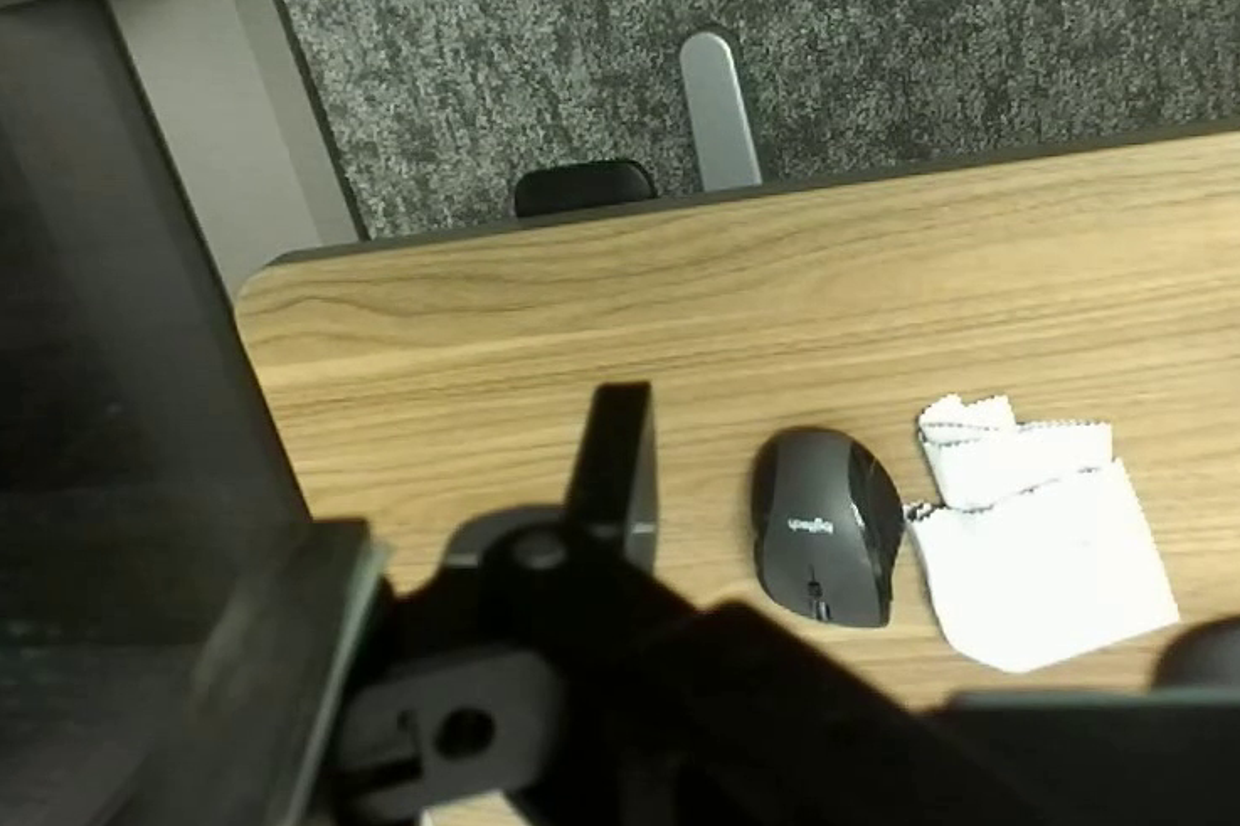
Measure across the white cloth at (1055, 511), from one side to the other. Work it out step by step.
Physical size ≈ 10.2 cm
Opposite edges: (919, 557), (1133, 486)
Size in pixels = sqrt((1133 - 919)^2 + (557 - 486)^2) = 225 px
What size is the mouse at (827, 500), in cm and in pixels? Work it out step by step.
Physical size ≈ 9.0 cm
Opposite edges: (827, 429), (827, 624)
Size in pixels = 624 - 429 = 195 px
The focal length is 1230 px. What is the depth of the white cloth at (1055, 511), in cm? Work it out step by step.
Distance = focal length * physical size / size in pixels = 1230 * 10.2 / 225 = 55.8 cm
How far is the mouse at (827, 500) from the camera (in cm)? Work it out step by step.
Distance = focal length * physical size / size in pixels = 1230 * 9.0 / 195 = 56.8 cm
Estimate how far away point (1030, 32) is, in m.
1.244
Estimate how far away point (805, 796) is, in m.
0.080
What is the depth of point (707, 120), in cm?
132.6
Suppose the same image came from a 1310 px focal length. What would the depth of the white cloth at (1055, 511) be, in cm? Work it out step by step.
Distance = focal length * physical size / size in pixels = 1310 * 10.2 / 225 = 59.4 cm
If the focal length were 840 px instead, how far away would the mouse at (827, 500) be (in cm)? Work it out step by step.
Distance = focal length * physical size / size in pixels = 840 * 9.0 / 195 = 38.8 cm
